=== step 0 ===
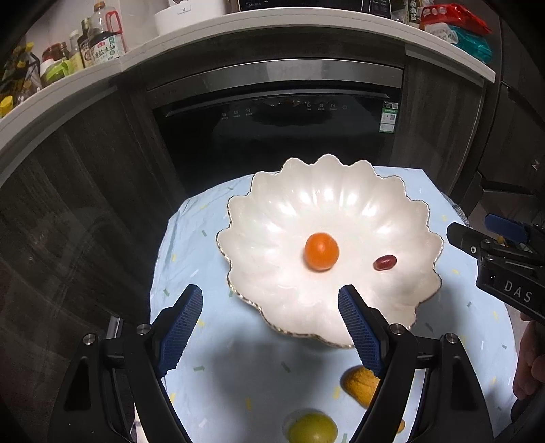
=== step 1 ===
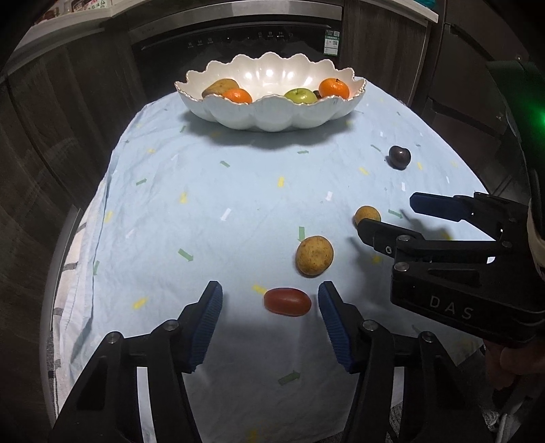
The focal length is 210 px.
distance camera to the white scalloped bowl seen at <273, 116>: 8 in
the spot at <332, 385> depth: 4 in
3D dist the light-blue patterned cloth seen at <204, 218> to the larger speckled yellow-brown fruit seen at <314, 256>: 4 in
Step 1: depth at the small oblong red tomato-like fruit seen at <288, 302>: 5 in
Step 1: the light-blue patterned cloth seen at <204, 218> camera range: 7 in
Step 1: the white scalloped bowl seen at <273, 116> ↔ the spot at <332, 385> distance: 9 in
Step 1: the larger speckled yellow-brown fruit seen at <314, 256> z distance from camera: 5 in
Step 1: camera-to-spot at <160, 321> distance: 5 in
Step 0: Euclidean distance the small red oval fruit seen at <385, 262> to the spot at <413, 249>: 2 in
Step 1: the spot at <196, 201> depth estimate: 7 in
